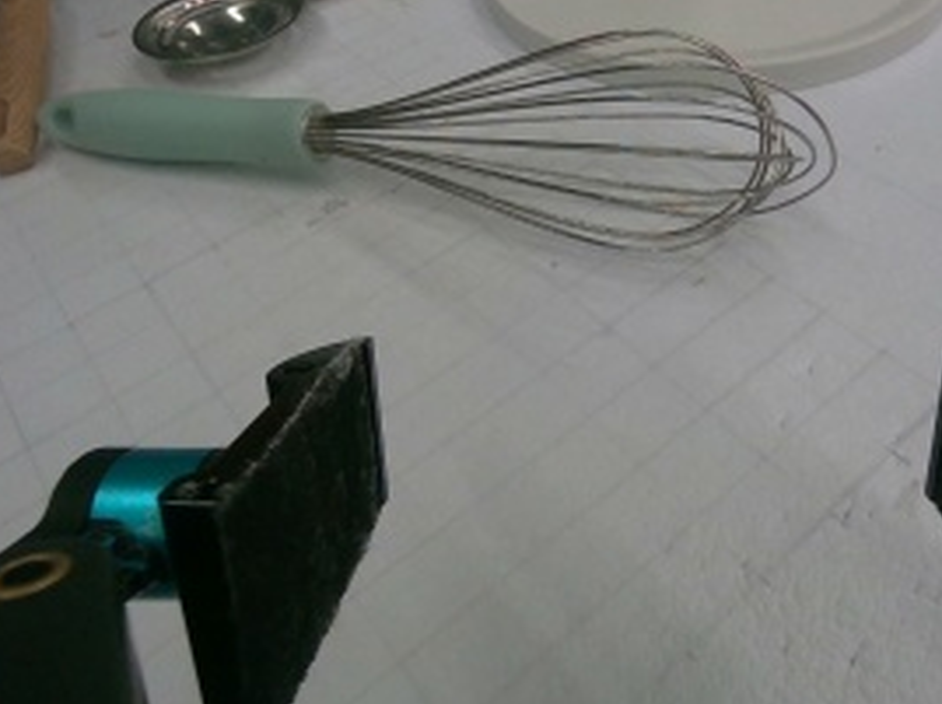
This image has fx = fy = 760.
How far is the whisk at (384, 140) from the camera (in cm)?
28.0
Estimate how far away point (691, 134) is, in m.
0.268
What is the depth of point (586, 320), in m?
0.218
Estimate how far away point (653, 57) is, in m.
0.282
